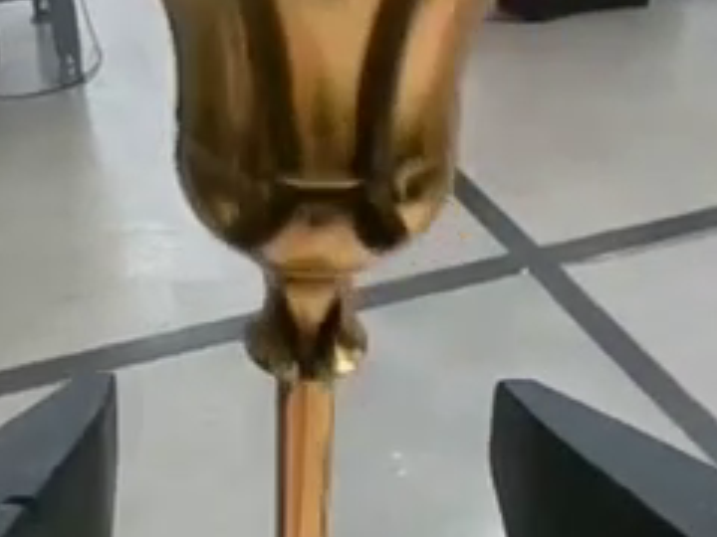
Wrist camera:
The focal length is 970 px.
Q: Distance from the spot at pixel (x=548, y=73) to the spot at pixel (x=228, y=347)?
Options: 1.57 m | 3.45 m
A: 1.57 m
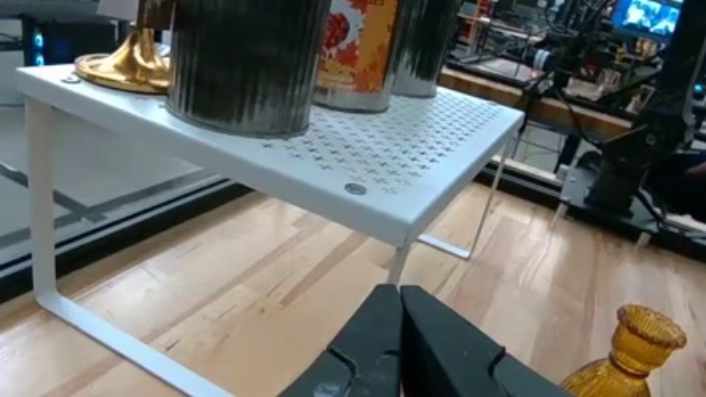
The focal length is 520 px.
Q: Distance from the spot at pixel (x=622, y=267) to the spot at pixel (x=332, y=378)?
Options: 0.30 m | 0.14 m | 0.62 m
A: 0.62 m
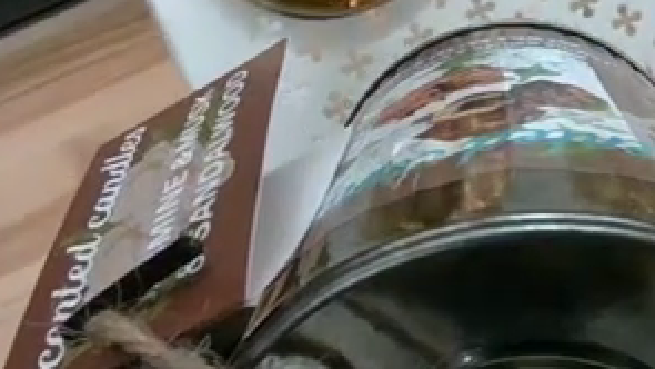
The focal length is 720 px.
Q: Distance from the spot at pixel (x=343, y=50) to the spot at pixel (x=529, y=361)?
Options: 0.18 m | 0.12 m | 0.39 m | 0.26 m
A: 0.12 m
